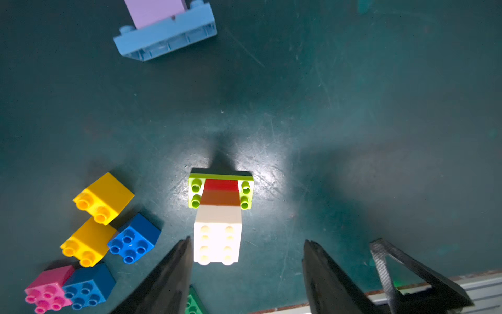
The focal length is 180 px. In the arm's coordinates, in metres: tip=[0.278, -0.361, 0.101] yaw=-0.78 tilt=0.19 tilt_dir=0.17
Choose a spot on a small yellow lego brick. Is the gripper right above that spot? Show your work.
Small yellow lego brick: pixel (103, 200)
Spot straight below the gripper: (243, 211)
Gap right in the image ≈ -0.115 m
Gap up in the image ≈ -0.002 m
Image right, in the arm's axes = (cos(yaw), sin(yaw)) = (cos(-0.78), sin(-0.78)) = (0.711, -0.703)
Image up, in the arm's axes = (-sin(yaw), cos(yaw)) = (0.703, 0.711)
Move = gap right * image right + gap up * image up = -0.115 * (0.711, -0.703) + (-0.002) * (0.703, 0.711) = (-0.083, 0.079) m
Goal = tip + move = (0.278, -0.361) + (-0.083, 0.079) = (0.195, -0.282) m
Distance to move = sqrt((-0.083)^2 + 0.079^2) = 0.115 m
Lined up (within 0.02 m)? 0.115 >= 0.02, so no
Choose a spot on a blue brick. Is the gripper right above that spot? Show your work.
Blue brick: pixel (87, 288)
Spot straight below the gripper: (243, 211)
Gap right in the image ≈ -0.157 m
Gap up in the image ≈ -0.099 m
Image right, in the arm's axes = (cos(yaw), sin(yaw)) = (cos(-0.78), sin(-0.78)) = (0.711, -0.703)
Image up, in the arm's axes = (-sin(yaw), cos(yaw)) = (0.703, 0.711)
Move = gap right * image right + gap up * image up = -0.157 * (0.711, -0.703) + (-0.099) * (0.703, 0.711) = (-0.181, 0.040) m
Goal = tip + move = (0.278, -0.361) + (-0.181, 0.040) = (0.097, -0.321) m
Distance to move = sqrt((-0.181)^2 + 0.040^2) = 0.185 m
Lined up (within 0.02 m)? 0.185 >= 0.02, so no
